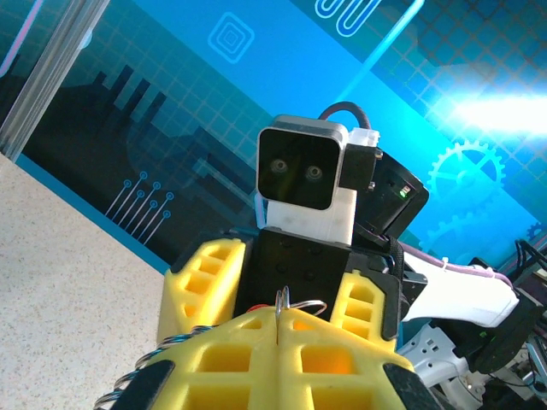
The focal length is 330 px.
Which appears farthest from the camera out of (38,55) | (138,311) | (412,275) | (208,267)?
(38,55)

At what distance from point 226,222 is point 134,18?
1.499 feet

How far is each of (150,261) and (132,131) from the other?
0.29 meters

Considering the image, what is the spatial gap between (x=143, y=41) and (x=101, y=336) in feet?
1.83

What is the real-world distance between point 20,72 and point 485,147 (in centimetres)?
93.7

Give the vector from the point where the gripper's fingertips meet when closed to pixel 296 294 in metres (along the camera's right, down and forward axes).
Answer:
(0.011, 0.015, 0.091)

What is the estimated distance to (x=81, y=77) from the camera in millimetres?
695

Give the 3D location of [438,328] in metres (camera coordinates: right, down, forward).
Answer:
(0.225, 0.170, 0.451)

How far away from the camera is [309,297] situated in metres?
0.18

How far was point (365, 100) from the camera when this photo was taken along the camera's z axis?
26.17 inches

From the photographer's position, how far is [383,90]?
2.156 ft

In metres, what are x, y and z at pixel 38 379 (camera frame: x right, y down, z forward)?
(-0.282, 0.210, 0.394)

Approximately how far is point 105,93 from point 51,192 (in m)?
0.24

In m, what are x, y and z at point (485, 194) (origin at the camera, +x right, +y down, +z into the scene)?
(0.446, -0.021, 0.692)

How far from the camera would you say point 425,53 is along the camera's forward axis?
63.5 cm

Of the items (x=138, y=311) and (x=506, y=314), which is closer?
(x=506, y=314)

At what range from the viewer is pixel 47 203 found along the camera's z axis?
64.9 centimetres

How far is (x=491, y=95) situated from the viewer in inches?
25.40

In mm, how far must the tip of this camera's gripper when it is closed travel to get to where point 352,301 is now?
57

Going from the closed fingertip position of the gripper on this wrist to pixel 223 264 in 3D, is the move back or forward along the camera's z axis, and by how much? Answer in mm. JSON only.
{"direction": "forward", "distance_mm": 59}

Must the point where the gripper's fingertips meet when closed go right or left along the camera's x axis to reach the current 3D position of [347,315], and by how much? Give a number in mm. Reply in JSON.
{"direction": "right", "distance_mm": 29}

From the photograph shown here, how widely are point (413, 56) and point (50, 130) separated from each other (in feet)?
2.55

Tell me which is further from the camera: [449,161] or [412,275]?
[449,161]

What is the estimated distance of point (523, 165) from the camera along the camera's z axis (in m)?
0.67

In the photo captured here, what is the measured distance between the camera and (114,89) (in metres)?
0.70

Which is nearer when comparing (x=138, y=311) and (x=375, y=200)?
(x=375, y=200)

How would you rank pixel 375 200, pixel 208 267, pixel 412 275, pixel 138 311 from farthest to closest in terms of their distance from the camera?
pixel 138 311, pixel 412 275, pixel 375 200, pixel 208 267
